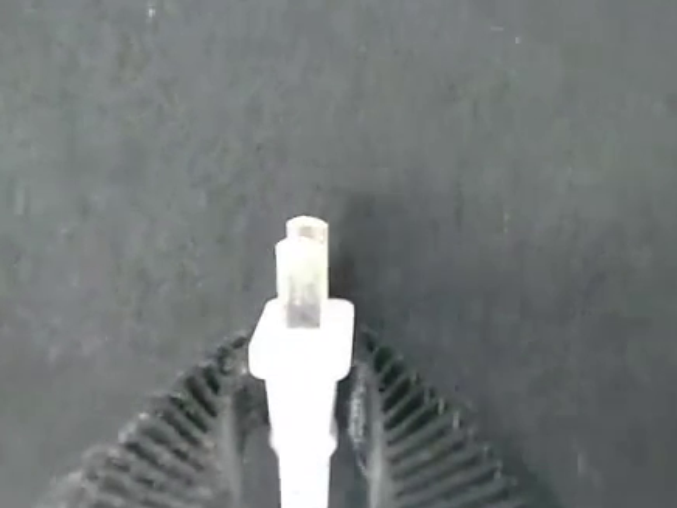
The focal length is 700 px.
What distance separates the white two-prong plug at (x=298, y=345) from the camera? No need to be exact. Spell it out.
eleven centimetres
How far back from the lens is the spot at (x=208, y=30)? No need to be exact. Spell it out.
twelve centimetres
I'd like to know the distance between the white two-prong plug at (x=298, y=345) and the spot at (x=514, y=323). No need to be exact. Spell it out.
four centimetres
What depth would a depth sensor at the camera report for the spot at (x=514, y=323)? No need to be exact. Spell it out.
twelve centimetres
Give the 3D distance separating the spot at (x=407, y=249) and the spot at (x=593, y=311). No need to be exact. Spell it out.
three centimetres
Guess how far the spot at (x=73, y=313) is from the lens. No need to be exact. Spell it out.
thirteen centimetres
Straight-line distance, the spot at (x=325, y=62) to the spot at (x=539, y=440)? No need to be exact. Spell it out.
eight centimetres
